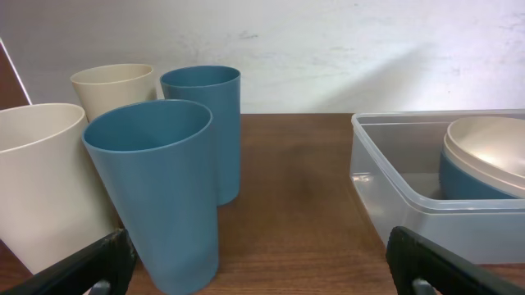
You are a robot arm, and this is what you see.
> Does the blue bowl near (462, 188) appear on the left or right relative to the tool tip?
right
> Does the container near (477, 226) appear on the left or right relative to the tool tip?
right
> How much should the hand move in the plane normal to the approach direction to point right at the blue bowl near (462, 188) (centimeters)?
23.0 centimeters right, 10.3 centimeters down
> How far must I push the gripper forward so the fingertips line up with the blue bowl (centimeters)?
approximately 18.3 centimeters
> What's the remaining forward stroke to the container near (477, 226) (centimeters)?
approximately 10.8 centimeters
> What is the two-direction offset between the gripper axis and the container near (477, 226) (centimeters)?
18.9 centimeters right, 9.2 centimeters down
